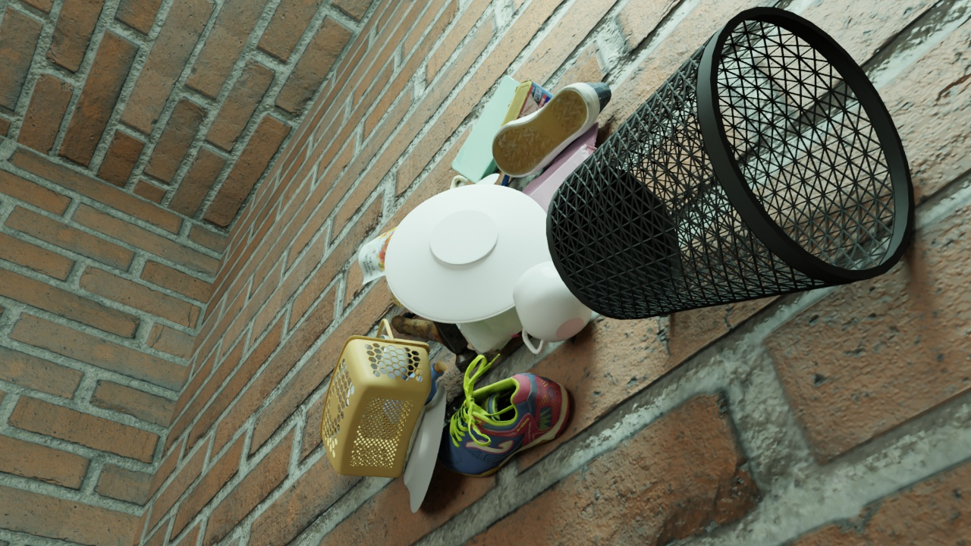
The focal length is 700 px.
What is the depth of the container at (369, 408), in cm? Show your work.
Opposite edges: (389, 323), (338, 473)
Physical span parallel to the image plane ≈ 22.8 cm
Span in the image = sqrt((389 - 338)^2 + (473 - 323)^2) = 158 px
Depth = focal length * physical span / span in the image = 700 * 22.8 / 158 = 101.0 cm
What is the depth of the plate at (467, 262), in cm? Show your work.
Opposite edges: (385, 254), (550, 254)
Physical span parallel to the image plane ≈ 21.5 cm
Span in the image = 550 - 385 = 165 px
Depth = focal length * physical span / span in the image = 700 * 21.5 / 165 = 91.2 cm
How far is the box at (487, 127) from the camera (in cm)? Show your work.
Opposite edges: (520, 82), (464, 177)
Physical span parallel to the image plane ≈ 19.3 cm
Span in the image = sqrt((520 - 464)^2 + (177 - 82)^2) = 110 px
Depth = focal length * physical span / span in the image = 700 * 19.3 / 110 = 122.8 cm
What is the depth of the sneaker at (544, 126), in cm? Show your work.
Opposite edges: (495, 163), (611, 92)
Physical span parallel to the image plane ≈ 20.1 cm
Span in the image = sqrt((611 - 495)^2 + (163 - 92)^2) = 136 px
Depth = focal length * physical span / span in the image = 700 * 20.1 / 136 = 103.5 cm
